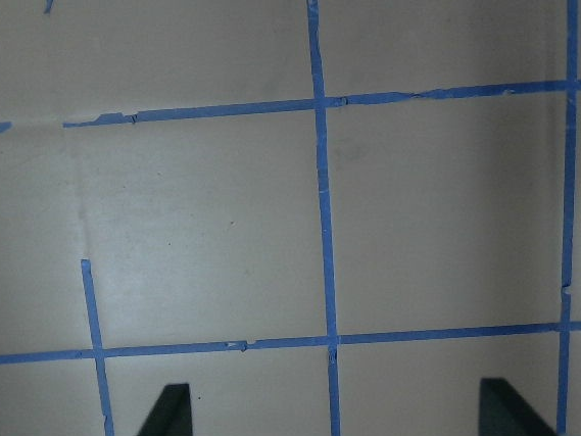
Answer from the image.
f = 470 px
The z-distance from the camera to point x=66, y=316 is 500 mm.
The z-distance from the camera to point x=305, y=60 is 449 mm.
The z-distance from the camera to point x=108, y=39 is 452 mm.
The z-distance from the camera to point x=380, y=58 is 446 mm.
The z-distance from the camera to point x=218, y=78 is 454 mm.
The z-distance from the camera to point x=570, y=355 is 489 mm.
